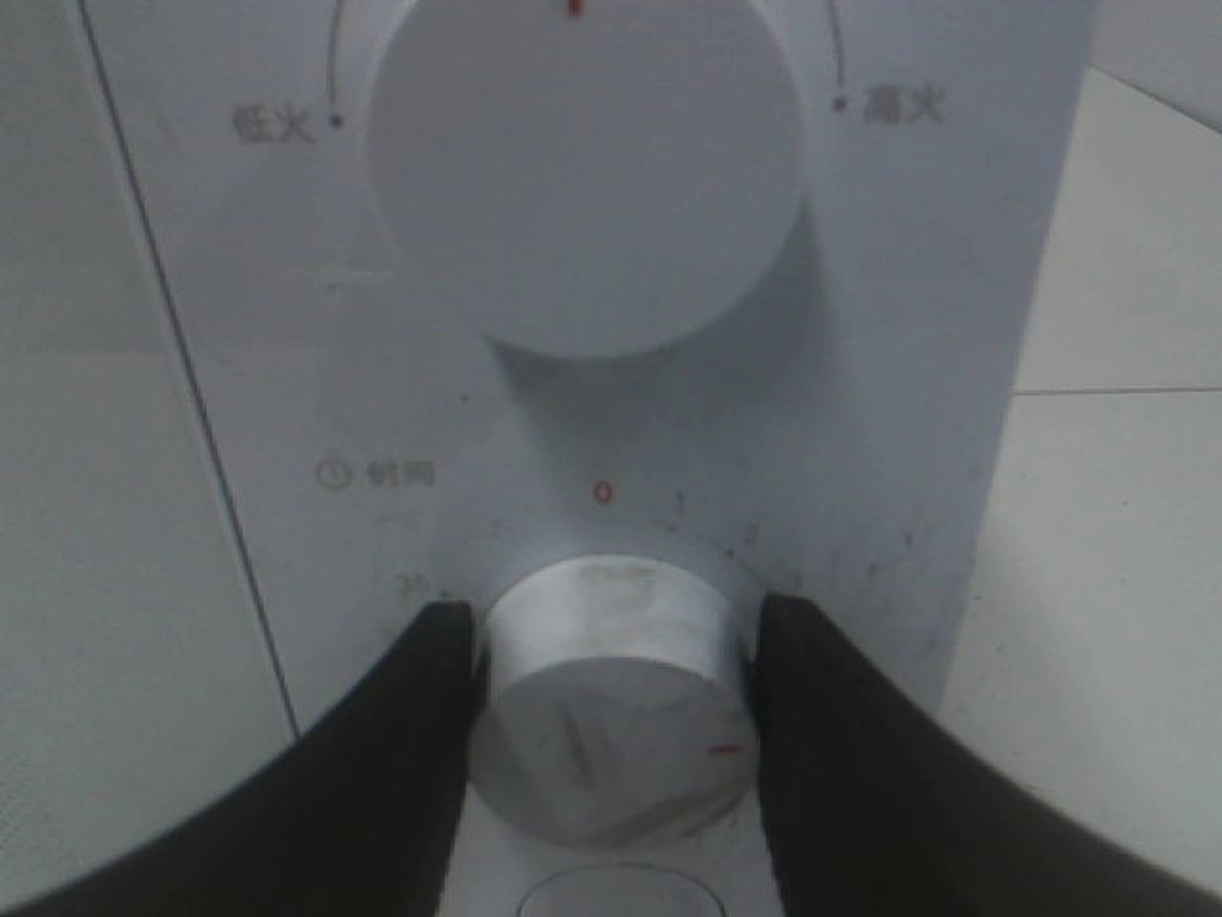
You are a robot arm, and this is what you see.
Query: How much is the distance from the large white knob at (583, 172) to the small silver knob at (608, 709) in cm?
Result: 6.2 centimetres
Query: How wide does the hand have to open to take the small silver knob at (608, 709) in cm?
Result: 3.1 centimetres
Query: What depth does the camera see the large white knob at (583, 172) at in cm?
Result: 8.0 centimetres
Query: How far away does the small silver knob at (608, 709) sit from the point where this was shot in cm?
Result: 11.0 centimetres
